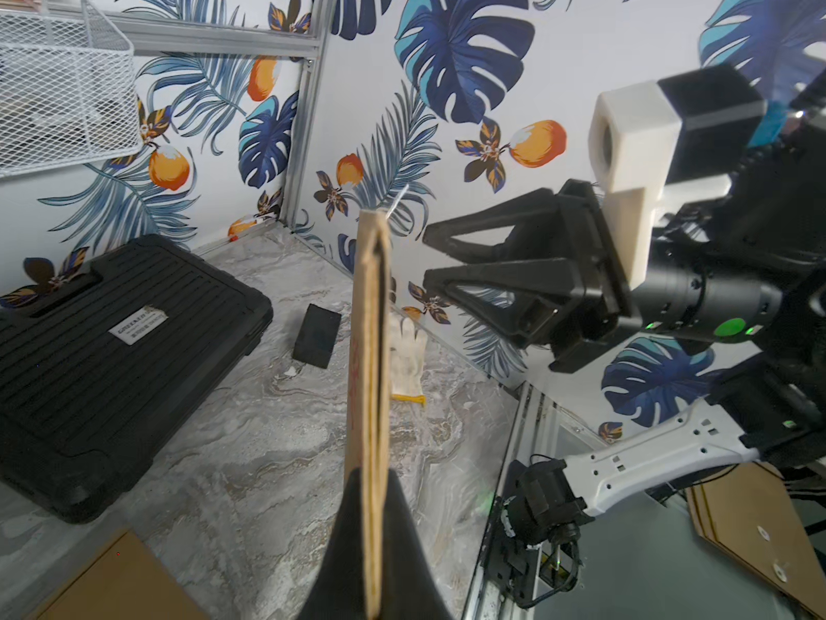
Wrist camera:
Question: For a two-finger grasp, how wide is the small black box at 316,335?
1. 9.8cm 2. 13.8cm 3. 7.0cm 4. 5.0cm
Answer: 3. 7.0cm

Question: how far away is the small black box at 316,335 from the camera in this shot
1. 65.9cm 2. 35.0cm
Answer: 1. 65.9cm

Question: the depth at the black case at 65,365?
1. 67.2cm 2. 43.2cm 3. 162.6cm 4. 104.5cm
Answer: 2. 43.2cm

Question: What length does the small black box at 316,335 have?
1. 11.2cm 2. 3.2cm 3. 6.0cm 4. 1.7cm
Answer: 1. 11.2cm

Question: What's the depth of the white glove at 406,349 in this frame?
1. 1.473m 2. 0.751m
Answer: 2. 0.751m

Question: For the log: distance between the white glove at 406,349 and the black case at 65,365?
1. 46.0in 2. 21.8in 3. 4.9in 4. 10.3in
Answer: 2. 21.8in

